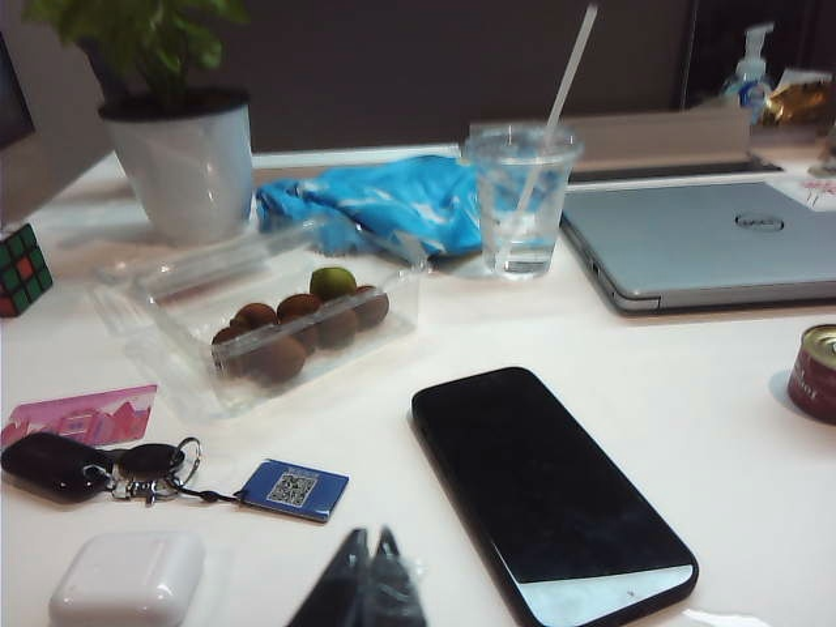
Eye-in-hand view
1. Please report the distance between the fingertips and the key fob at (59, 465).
287 millimeters
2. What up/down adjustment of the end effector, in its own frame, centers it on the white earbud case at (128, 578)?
Down 133 millimeters
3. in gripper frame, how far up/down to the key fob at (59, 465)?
Down 140 millimeters
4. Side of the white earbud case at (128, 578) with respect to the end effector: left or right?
Left
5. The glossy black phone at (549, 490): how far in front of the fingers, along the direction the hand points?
148 millimeters
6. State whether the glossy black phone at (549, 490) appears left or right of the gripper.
Right
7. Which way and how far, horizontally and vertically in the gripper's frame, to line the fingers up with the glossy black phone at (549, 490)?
Right 66 millimeters, down 136 millimeters
